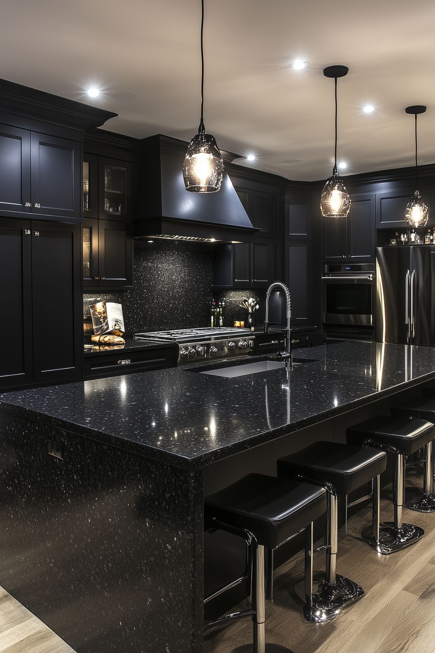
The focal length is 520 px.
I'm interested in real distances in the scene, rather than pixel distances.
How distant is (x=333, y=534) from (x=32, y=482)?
1.23 meters

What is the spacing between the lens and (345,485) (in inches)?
78.9

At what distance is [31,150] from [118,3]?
138cm

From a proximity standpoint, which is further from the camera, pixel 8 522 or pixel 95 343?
pixel 95 343

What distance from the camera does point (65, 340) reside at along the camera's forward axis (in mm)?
3756

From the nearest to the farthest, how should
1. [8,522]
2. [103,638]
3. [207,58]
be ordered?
1. [103,638]
2. [8,522]
3. [207,58]

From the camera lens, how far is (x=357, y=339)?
6.05 meters

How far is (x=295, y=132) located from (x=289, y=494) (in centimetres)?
345

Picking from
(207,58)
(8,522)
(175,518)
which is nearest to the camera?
(175,518)

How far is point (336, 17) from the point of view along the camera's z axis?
2.54 metres

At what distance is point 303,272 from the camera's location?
638cm

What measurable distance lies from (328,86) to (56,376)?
2719 mm

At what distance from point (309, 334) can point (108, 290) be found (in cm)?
273

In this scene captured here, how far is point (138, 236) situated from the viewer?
4609 millimetres

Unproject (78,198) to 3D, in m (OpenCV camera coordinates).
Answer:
(-1.01, -0.93, 3.76)

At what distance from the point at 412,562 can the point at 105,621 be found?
152 cm

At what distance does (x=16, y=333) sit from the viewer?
11.4 ft

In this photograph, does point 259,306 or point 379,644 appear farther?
point 259,306

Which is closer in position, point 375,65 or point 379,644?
point 379,644

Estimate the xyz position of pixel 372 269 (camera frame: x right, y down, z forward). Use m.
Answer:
(1.76, -0.65, 5.89)

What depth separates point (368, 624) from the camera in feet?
6.55

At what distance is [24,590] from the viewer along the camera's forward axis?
2.11 metres

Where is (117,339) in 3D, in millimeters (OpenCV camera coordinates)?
(-836, 109, 4348)
